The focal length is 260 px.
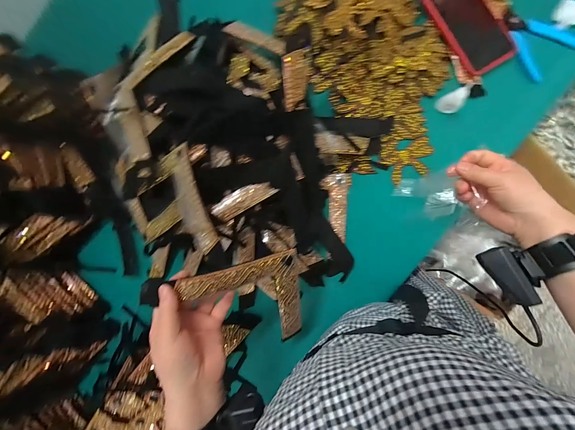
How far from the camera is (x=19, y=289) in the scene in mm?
451

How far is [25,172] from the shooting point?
1.398ft

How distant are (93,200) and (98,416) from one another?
36.8 centimetres

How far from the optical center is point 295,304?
1.152 ft

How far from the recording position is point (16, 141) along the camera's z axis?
0.43 meters

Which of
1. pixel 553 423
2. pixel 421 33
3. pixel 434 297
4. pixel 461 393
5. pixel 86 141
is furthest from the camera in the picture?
pixel 86 141

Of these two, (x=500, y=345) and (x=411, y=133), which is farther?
(x=411, y=133)

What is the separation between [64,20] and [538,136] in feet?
3.24

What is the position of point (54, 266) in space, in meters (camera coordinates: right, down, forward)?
(-0.434, 0.096, 0.478)

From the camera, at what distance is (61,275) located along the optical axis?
0.49 m

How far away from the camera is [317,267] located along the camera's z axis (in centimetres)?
45.9

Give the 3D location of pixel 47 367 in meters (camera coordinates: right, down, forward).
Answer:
(-0.405, 0.258, 0.435)

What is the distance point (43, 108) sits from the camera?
17.53 inches

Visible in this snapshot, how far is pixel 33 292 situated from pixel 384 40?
756 millimetres

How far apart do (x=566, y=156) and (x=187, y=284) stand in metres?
0.84

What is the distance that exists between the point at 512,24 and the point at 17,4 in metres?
0.98

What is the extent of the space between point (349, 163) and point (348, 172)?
0.055 feet

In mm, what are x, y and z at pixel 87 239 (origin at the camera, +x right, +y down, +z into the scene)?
(-404, 50, 519)

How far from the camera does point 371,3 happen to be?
0.44m

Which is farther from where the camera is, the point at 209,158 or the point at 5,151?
the point at 5,151

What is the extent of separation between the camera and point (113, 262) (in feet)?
1.70

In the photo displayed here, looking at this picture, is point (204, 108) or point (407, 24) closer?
point (204, 108)

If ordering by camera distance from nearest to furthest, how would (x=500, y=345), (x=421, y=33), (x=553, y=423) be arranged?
(x=553, y=423) → (x=500, y=345) → (x=421, y=33)
